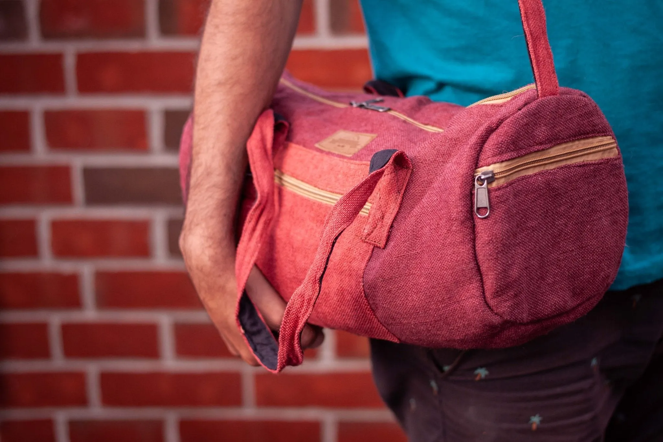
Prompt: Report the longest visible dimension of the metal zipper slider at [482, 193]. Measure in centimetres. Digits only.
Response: 3.4

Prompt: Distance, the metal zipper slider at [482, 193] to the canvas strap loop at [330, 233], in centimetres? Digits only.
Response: 11.9

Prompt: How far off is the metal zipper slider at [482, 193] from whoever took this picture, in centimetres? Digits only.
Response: 66.2

